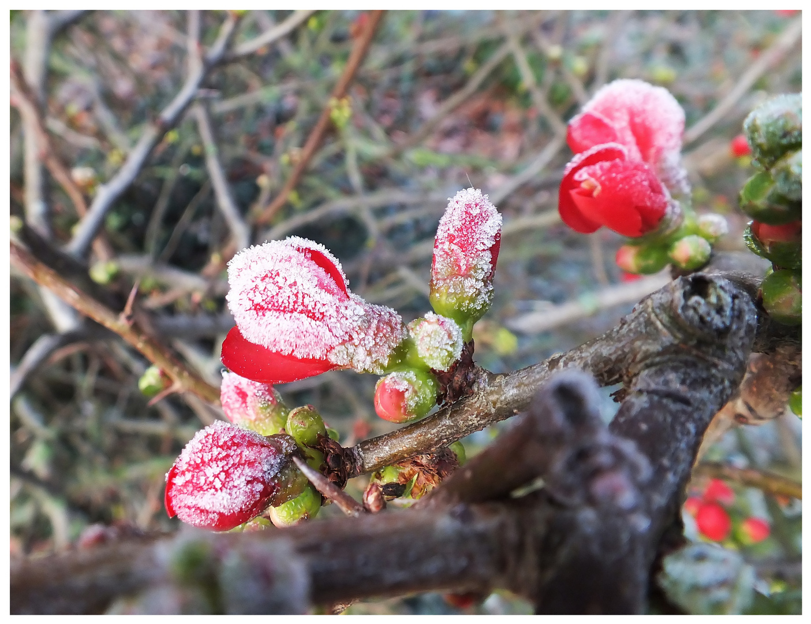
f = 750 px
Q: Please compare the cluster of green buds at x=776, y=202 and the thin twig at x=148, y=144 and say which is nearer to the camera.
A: The cluster of green buds is in front.
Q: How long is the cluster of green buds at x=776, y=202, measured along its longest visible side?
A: Roughly 1.2 inches at its longest.
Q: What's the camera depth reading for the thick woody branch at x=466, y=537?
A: Somewhere near 2.9 inches.
